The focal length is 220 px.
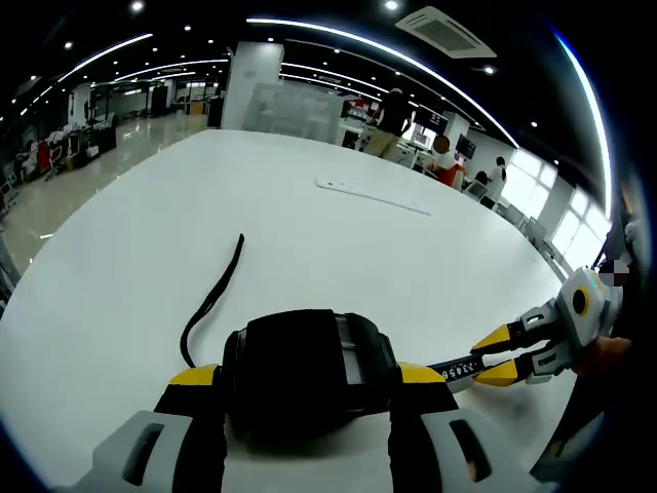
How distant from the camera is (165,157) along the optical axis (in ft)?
1.32

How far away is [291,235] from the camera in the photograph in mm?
268

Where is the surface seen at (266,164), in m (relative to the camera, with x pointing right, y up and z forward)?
(-0.115, 0.216, 0.454)

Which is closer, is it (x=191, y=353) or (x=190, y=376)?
(x=190, y=376)

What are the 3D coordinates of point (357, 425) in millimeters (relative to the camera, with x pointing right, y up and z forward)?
(29, -116, 118)

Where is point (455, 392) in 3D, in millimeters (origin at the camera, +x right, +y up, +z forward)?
(130, -125, 145)

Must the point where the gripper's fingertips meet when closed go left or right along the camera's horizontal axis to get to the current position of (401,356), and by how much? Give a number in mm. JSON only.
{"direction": "right", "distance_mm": 73}

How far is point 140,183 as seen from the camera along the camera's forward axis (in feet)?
0.95

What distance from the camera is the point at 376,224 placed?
35.1 cm

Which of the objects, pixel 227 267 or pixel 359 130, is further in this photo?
pixel 359 130

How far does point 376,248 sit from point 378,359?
0.770ft

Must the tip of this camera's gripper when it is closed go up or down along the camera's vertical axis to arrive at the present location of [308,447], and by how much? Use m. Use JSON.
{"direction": "down", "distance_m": 0.062}

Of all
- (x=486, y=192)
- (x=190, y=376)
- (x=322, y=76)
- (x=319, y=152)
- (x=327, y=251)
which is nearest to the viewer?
(x=190, y=376)

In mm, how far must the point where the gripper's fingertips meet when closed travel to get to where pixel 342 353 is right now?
55

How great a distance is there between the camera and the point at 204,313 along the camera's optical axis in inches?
6.08

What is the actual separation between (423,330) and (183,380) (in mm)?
213

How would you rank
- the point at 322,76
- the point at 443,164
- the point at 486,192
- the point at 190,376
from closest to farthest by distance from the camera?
the point at 190,376 < the point at 443,164 < the point at 486,192 < the point at 322,76

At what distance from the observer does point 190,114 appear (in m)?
4.00

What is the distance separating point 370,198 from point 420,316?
0.980 feet

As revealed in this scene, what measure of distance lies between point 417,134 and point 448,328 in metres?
3.99

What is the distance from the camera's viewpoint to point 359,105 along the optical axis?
4880mm

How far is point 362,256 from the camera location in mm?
271

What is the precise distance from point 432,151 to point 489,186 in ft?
4.20

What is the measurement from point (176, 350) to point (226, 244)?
0.13 meters

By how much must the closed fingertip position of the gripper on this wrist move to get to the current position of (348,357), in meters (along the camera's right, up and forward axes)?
(0.007, 0.025, -0.047)

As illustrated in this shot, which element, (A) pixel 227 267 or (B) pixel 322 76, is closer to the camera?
(A) pixel 227 267

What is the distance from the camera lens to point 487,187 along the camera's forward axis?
112.23 inches
